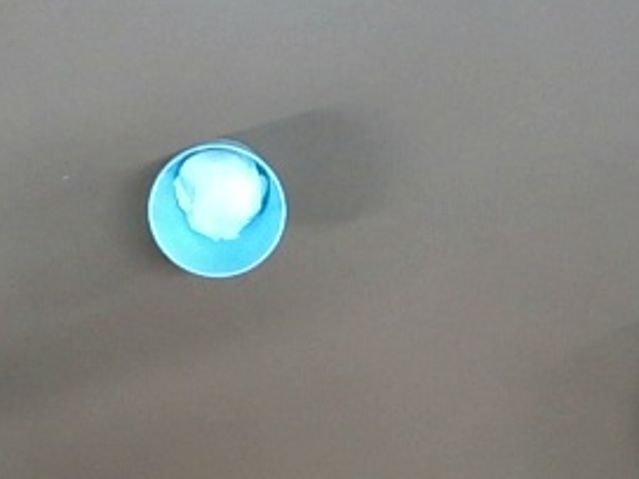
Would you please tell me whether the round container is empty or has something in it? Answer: It has something in it
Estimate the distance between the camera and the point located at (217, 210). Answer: 58.3 cm.
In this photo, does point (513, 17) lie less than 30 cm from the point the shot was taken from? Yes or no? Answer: No.
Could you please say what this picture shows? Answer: The picture shows a light blue, cup-like round container seen from above, with a pale, crumpled-looking lump inside, casting a shadow on a plain greyish-brown surface.
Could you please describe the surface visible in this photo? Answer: A plain, greyish-brown surface
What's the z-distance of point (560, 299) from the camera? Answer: 61.7 cm.
